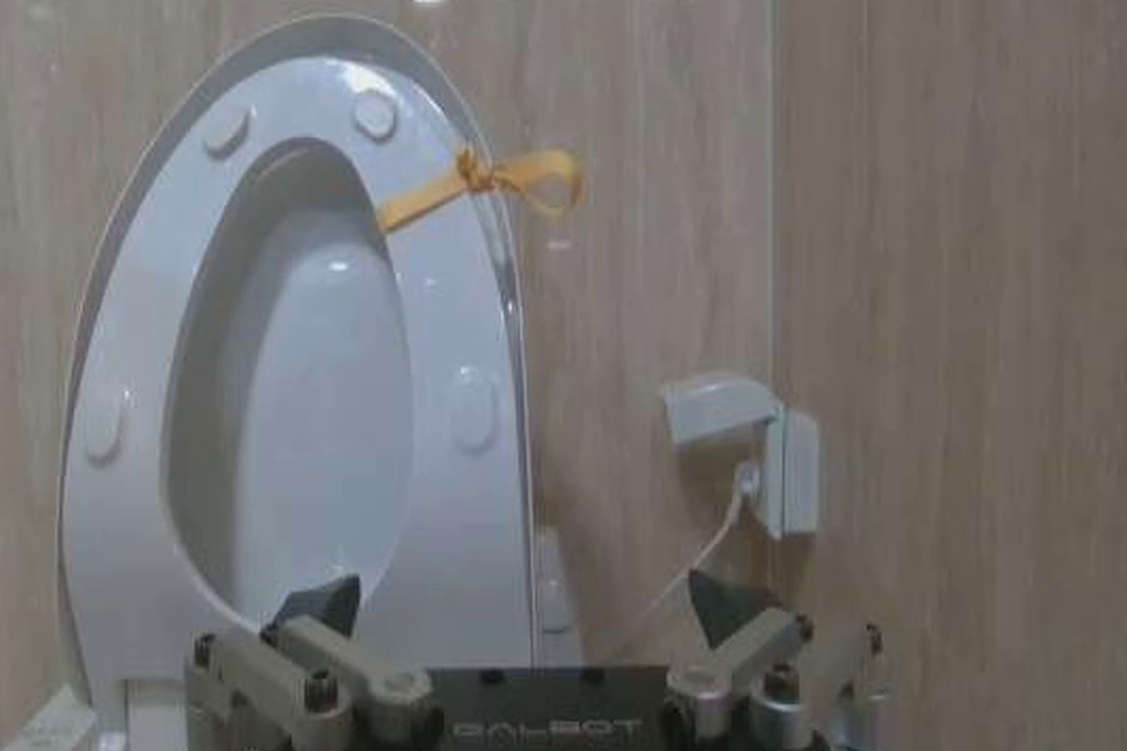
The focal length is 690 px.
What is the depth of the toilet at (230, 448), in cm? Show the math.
Physical size ~ 36.8 cm
Endpoints: (65, 456), (525, 436)
Apparent size = sqrt((525 - 65)**2 + (456 - 436)**2) = 460 px
Distance = focal length * physical size / apparent size = 690 * 36.8 / 460 = 55.2 cm
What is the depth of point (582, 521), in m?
0.864
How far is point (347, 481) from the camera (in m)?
0.597
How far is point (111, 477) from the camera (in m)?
0.532
